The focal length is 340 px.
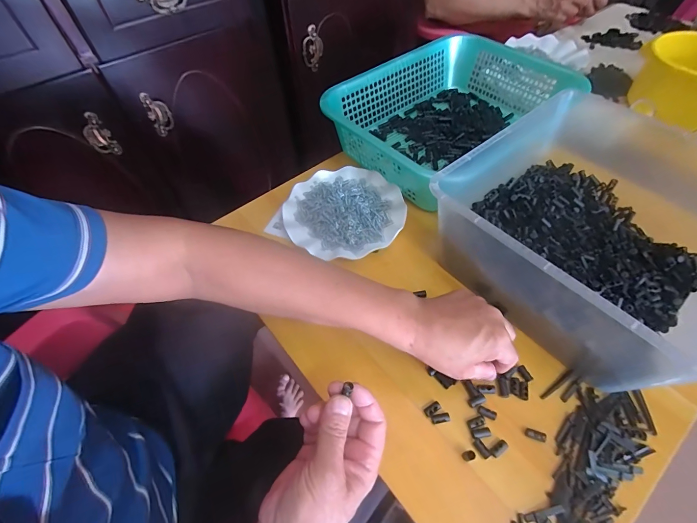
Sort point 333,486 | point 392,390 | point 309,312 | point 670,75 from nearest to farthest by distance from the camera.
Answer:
1. point 333,486
2. point 309,312
3. point 392,390
4. point 670,75

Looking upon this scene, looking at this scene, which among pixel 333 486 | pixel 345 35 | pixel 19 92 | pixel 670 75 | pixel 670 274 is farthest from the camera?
pixel 345 35

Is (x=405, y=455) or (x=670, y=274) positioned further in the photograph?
(x=670, y=274)

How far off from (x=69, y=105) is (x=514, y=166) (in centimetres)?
73.5

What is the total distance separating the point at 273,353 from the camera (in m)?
0.85

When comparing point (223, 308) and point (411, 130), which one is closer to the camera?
point (223, 308)

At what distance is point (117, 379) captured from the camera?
1.433ft

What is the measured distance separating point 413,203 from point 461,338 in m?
0.27

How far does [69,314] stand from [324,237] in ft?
1.15

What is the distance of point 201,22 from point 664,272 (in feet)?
2.71

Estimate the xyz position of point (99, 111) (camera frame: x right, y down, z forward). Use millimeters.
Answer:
(-451, -272, 619)

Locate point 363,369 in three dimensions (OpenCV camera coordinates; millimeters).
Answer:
(17, 126, 398)

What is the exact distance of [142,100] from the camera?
65.3 cm

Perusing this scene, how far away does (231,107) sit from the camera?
0.75m

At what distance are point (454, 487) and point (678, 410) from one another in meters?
0.26

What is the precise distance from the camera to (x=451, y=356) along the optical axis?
12.89 inches

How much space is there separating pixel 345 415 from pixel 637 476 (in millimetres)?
291

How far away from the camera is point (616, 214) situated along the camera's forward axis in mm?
492

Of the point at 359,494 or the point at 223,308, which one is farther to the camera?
the point at 223,308

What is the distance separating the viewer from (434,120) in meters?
0.66

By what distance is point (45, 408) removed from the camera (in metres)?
0.26

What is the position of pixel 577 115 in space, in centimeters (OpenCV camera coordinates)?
(46.0, -29.4, 68.8)

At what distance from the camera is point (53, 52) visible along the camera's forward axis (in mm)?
535
